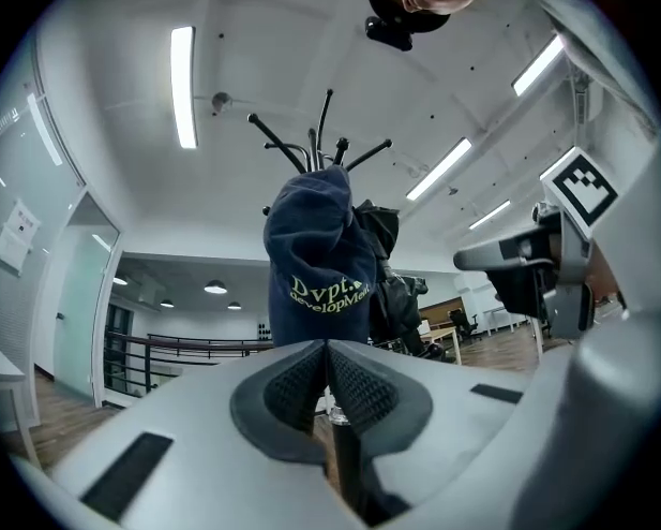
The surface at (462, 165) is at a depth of 2.37m.
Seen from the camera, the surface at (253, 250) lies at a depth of 2.32m.
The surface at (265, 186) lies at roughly 2.54m from the camera.
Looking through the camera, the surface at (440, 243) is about 5.01m away.
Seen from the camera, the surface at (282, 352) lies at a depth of 0.09m.
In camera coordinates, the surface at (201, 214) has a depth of 2.12m.
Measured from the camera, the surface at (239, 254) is 2.20m away.
